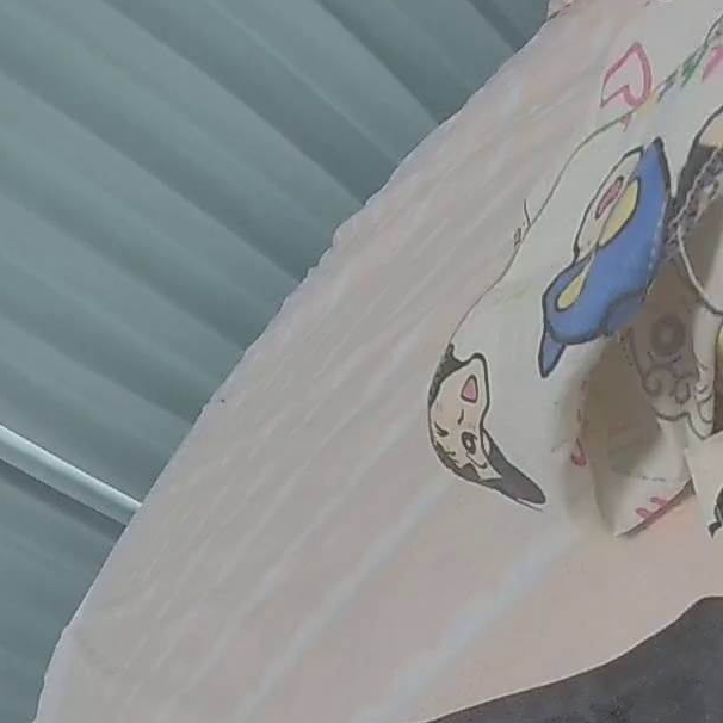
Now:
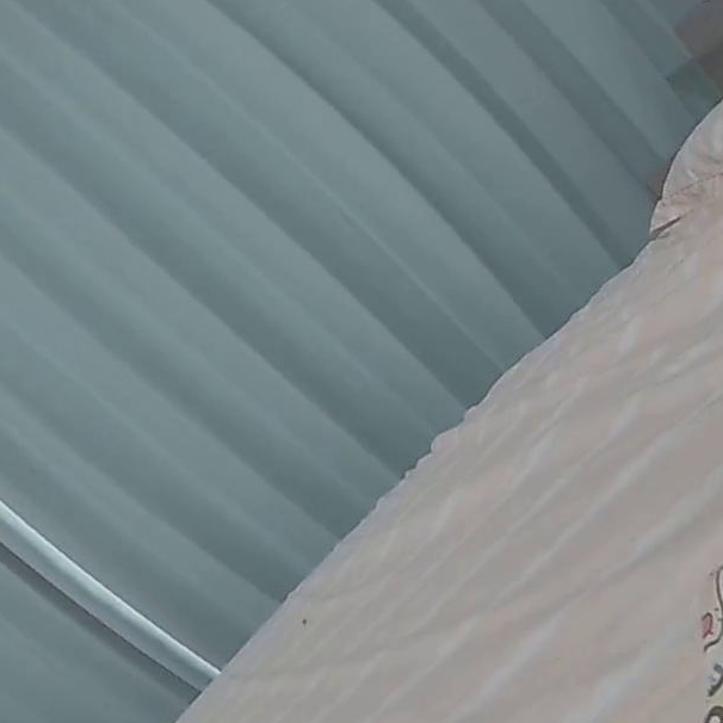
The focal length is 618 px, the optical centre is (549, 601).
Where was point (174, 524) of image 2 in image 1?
[86, 363]
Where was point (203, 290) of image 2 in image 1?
[92, 120]
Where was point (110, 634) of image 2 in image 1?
[37, 486]
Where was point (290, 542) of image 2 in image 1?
[204, 365]
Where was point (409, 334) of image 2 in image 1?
[307, 140]
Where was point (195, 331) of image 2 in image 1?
[87, 162]
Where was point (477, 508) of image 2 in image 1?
[369, 270]
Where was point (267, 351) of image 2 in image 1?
[163, 173]
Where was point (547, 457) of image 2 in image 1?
[431, 211]
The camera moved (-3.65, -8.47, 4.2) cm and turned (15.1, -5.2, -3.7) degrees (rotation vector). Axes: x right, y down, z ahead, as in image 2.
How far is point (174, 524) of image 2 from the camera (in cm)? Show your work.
Same point in image 1: (86, 363)
Lens distortion: too large to triangulate
Estimated depth ~ 119.6 cm
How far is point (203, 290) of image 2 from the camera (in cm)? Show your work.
Same point in image 1: (92, 120)
Lens distortion: too large to triangulate
Estimated depth ~ 100.8 cm
